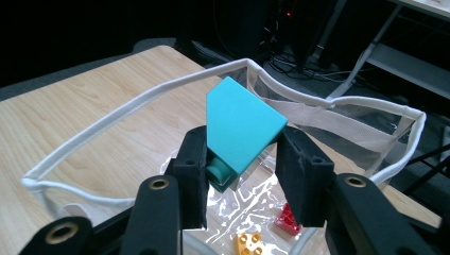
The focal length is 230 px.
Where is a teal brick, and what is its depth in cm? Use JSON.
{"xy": [241, 124], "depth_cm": 9.0}
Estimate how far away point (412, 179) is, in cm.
127.7
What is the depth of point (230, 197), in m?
0.35
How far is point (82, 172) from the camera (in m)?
0.34
